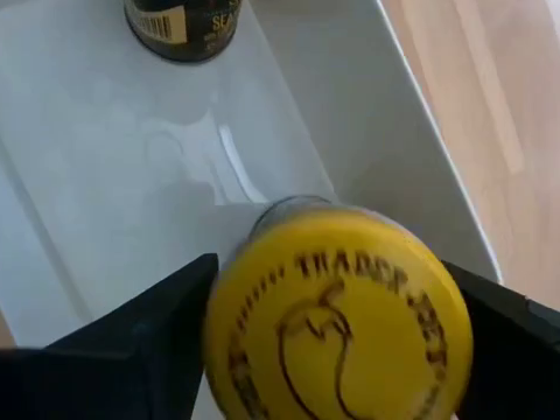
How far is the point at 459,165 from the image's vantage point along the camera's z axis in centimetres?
20.8

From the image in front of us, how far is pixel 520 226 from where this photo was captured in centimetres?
21.6

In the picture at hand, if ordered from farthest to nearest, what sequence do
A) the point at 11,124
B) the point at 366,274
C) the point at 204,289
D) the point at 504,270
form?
the point at 504,270 > the point at 11,124 > the point at 204,289 > the point at 366,274

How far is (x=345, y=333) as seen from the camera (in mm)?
66

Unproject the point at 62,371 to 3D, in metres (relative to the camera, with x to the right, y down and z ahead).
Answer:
(-0.024, 0.018, 0.041)

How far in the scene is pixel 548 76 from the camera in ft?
0.732

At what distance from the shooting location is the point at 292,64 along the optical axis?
0.572 feet

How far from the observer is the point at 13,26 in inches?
6.11

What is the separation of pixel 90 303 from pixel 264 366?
123 millimetres

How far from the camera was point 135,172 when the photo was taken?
6.53 inches

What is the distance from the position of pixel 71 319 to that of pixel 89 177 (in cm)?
6.1

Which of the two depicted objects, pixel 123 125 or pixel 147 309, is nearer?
pixel 147 309

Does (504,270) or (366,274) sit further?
(504,270)

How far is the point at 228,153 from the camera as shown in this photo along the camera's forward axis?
17.5cm

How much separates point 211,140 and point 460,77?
0.142m

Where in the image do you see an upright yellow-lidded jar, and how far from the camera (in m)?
(337, 315), 0.065 m

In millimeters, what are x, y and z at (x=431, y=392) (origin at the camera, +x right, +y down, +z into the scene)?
(27, 33, 68)

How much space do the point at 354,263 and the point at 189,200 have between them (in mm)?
119
